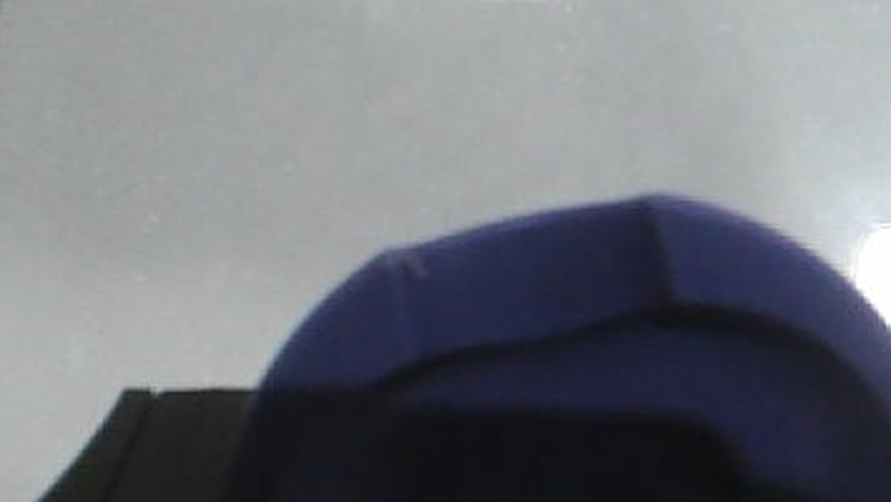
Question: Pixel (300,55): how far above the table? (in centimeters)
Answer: 0.0 centimetres.

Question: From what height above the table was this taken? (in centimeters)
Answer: 15.2 centimetres.

